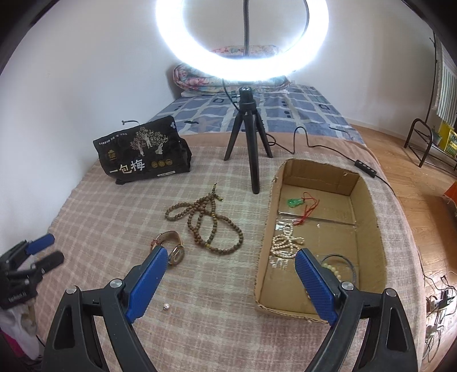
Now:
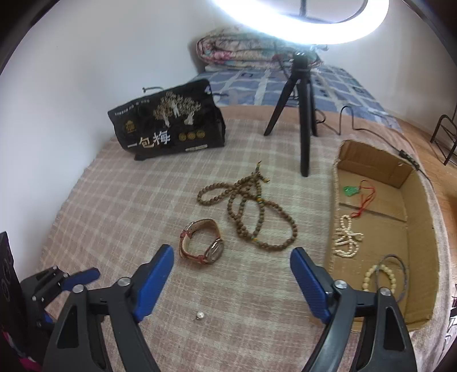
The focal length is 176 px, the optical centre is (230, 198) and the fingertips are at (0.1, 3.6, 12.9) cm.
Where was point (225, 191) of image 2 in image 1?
[186, 208]
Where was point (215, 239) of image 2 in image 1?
[177, 246]
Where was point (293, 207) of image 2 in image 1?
[241, 219]
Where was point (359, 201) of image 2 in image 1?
[302, 210]
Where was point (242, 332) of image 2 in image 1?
[200, 319]
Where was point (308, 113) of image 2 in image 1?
[255, 140]
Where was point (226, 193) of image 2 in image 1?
[187, 211]
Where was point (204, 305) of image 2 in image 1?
[169, 298]
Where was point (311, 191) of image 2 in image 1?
[259, 205]
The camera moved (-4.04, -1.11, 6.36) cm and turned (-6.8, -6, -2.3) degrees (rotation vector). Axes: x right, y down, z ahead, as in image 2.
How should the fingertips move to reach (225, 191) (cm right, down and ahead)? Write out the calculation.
Match in image 1: (186, 208)
Lens distortion: small
With the camera's turn undone = (186, 208) rotated by (6.8, 6, 2.3) degrees = (205, 186)
Shift in x = 205 - 225 = -20 px
Pixels from centre = 205 - 230 = -25 px
Depth = (focal length * move right - pixels from centre * move ahead) / shift = (176 * (-4.04) - (-25) * 6.36) / (-20) = (-711.04 - (-159)) / (-20) = -552.04 / (-20) = 27.6 cm
Right of the camera = (x - centre x) * depth / focal length = (225 - 230) * 27.6 / 176 = -0.8 cm
Down from the camera = (y - centre y) * depth / focal length = (191 - 198) * 27.6 / 176 = -1.1 cm
Offset = (right, down, depth) - fingertips = (-0.8, -1.1, 27.6) - (0.1, 3.6, 12.9) = (-0.9, -4.7, 14.7) cm
Between the fingers? no
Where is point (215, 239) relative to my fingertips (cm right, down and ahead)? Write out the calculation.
Match in image 1: (177, 246)
Lens distortion: too large to triangulate
Estimated depth: about 23.5 cm
Right of the camera = (x - centre x) * depth / focal length = (215 - 230) * 23.5 / 176 = -2.0 cm
Down from the camera = (y - centre y) * depth / focal length = (239 - 198) * 23.5 / 176 = 5.5 cm
Offset = (right, down, depth) - fingertips = (-2.0, 5.5, 23.5) - (0.1, 3.6, 12.9) = (-2.1, 1.9, 10.6) cm
Between the fingers? no
